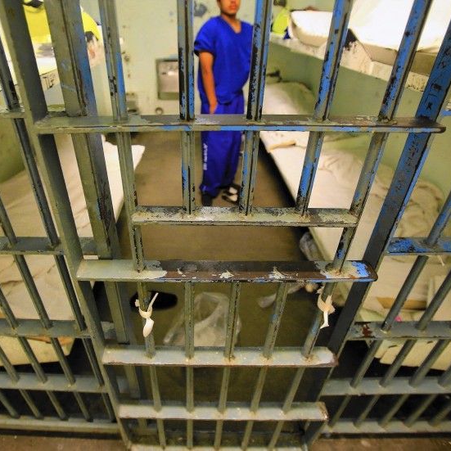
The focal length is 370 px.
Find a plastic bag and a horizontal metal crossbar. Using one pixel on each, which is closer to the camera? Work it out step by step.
Plastic bag: pixel (204, 322), depth ≈ 174.0 cm
Horizontal metal crossbar: pixel (232, 124), depth ≈ 81.9 cm
Compare the depths: 81.9 < 174.0
Closer to the camera: horizontal metal crossbar
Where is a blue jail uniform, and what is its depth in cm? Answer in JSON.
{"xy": [226, 96], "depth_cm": 264.3}
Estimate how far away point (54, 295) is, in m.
1.650
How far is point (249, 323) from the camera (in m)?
1.914
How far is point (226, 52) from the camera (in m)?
2.471
